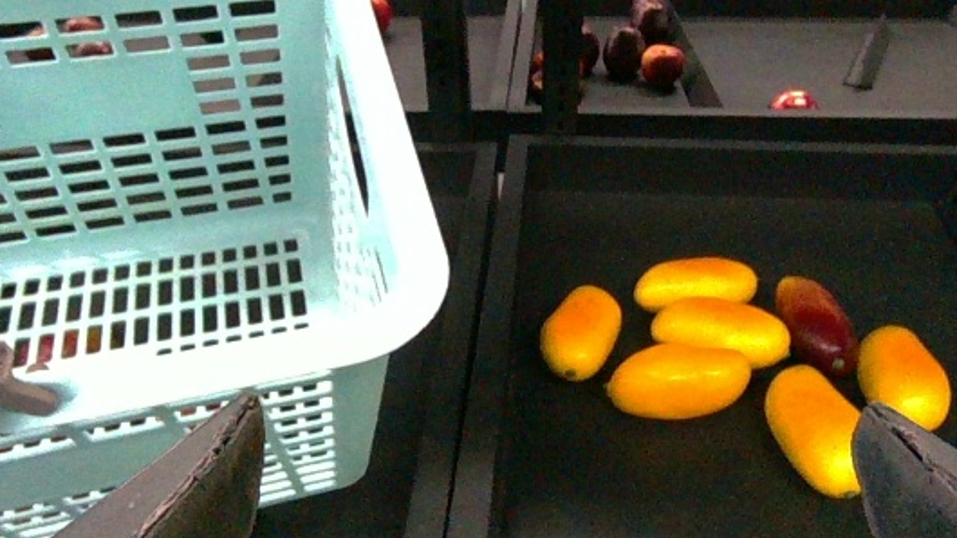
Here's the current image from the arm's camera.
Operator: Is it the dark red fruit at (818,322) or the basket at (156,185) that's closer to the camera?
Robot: basket
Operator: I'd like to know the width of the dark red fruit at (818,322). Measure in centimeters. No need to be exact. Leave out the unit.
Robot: 5
